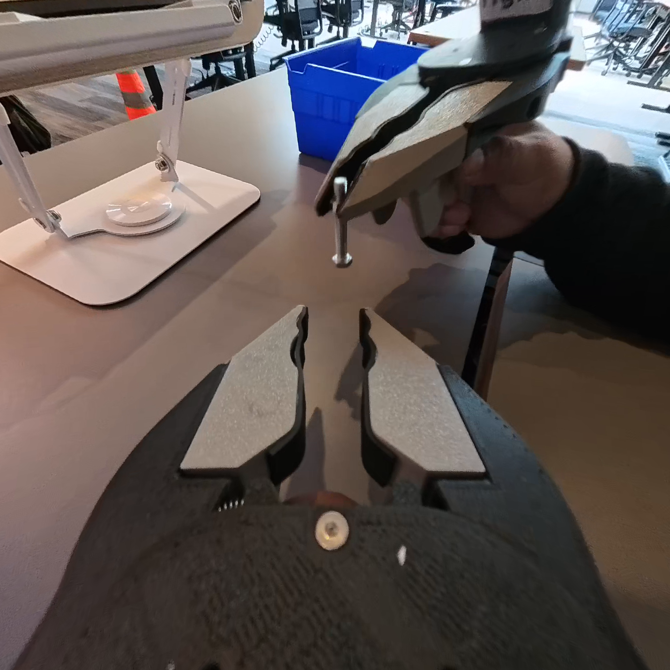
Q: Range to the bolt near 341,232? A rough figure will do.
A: 14cm.
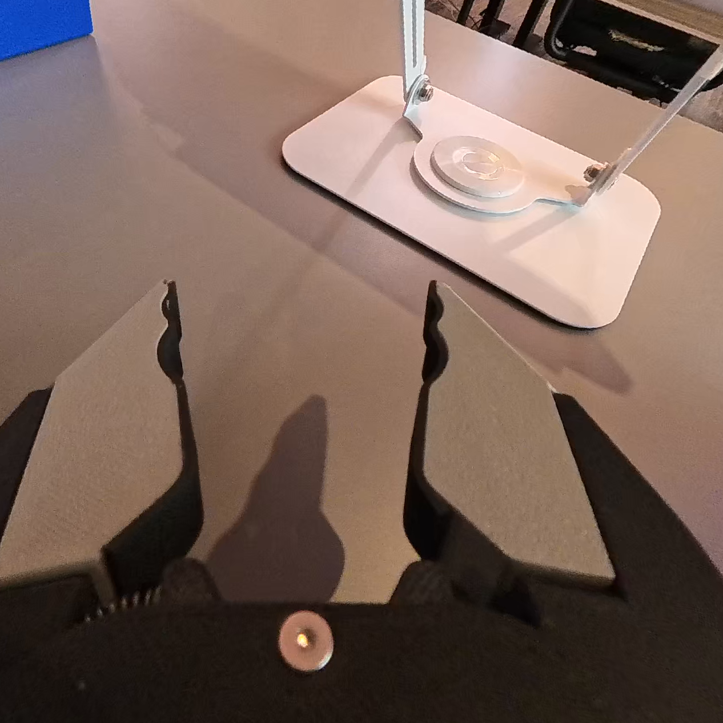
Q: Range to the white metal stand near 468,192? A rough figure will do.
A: 29cm.
